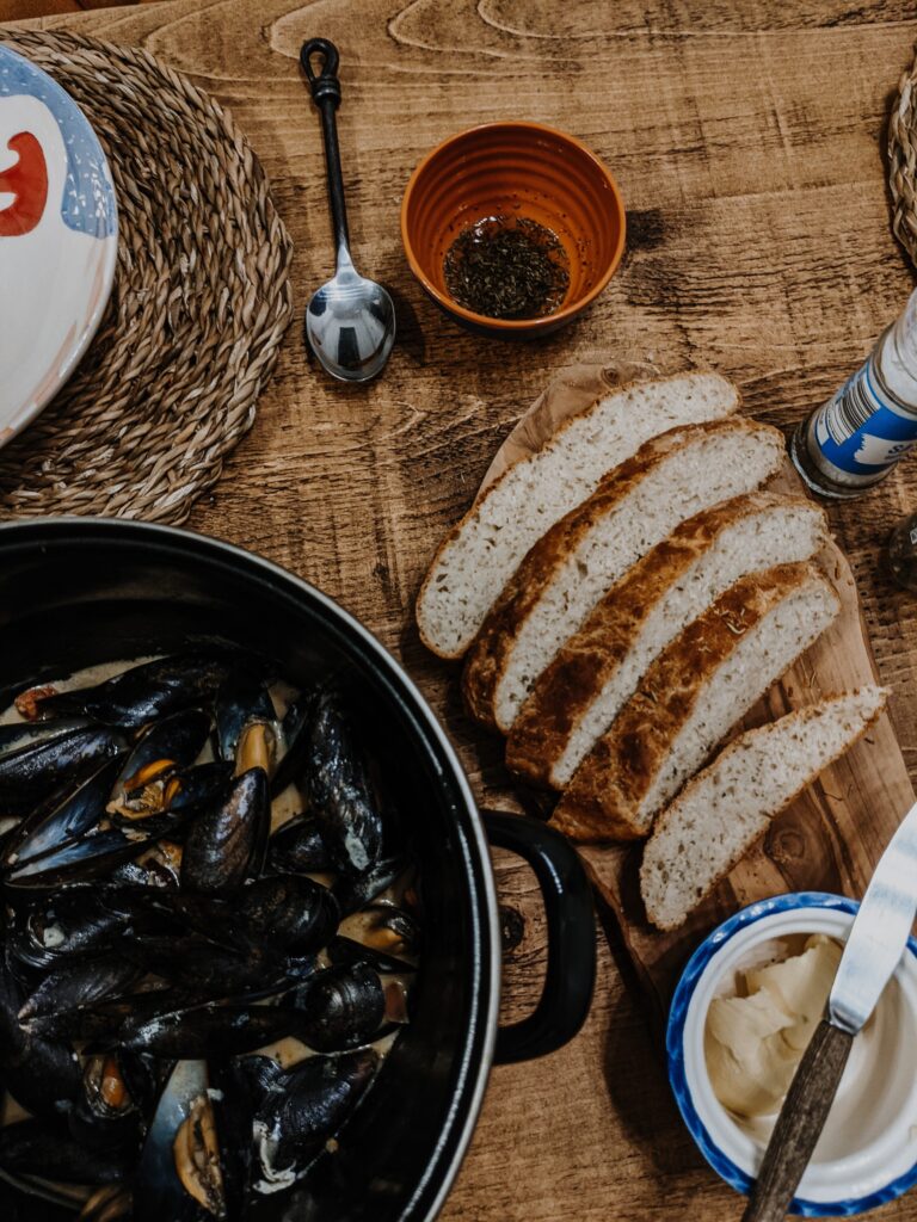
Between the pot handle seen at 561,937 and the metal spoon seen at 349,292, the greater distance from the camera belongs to the metal spoon.
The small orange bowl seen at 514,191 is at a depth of 583 mm.
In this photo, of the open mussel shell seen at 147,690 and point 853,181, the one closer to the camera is the open mussel shell seen at 147,690.
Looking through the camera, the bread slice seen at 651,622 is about 528 mm away.
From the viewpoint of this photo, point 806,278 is 598 mm away.
